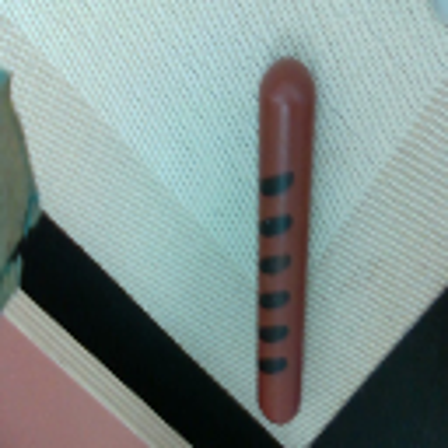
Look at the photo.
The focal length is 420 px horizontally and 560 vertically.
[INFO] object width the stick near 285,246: 1.6 centimetres
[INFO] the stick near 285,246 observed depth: 15.2 centimetres
